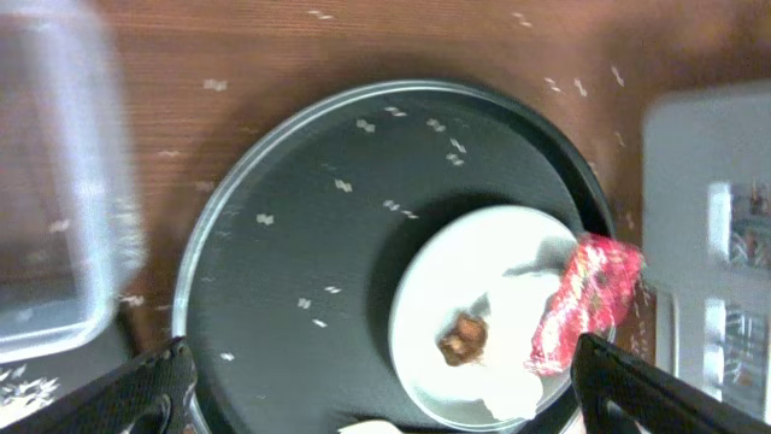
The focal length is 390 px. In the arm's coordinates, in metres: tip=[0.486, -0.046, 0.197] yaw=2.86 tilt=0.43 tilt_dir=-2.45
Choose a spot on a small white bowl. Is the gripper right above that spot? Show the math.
Small white bowl: at (507, 239)
Where the gripper would land: (316, 236)
Offset right in the image ≈ 0.158 m
Offset up in the image ≈ -0.006 m
Image right, in the arm's axes = (cos(yaw), sin(yaw)) = (cos(2.86), sin(2.86)) = (-0.961, 0.278)
Image up, in the arm's axes = (-sin(yaw), cos(yaw)) = (-0.278, -0.961)
Move = offset right × image right + offset up × image up = 0.158 × (-0.961, 0.278) + (-0.006) × (-0.278, -0.961) = (-0.150, 0.050) m
New position = tip + move = (0.486, -0.046) + (-0.150, 0.050) = (0.336, 0.004) m
Length of the move = √((-0.150)² + 0.050²) = 0.158 m
Lined up (within 0.02 m)? 0.158 ≥ 0.02, so no
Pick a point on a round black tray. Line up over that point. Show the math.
Round black tray: at (407, 152)
Where the gripper would land: (316, 236)
Offset right in the image ≈ 0.069 m
Offset up in the image ≈ 0.063 m
Image right, in the arm's axes = (cos(yaw), sin(yaw)) = (cos(2.86), sin(2.86)) = (-0.961, 0.278)
Image up, in the arm's axes = (-sin(yaw), cos(yaw)) = (-0.278, -0.961)
Move = offset right × image right + offset up × image up = 0.069 × (-0.961, 0.278) + 0.063 × (-0.278, -0.961) = (-0.084, -0.041) m
New position = tip + move = (0.486, -0.046) + (-0.084, -0.041) = (0.402, -0.087) m
Length of the move = √((-0.084)² + (-0.041)²) = 0.093 m
Lined up before moving (within 0.02 m)? 0.093 ≥ 0.02, so no
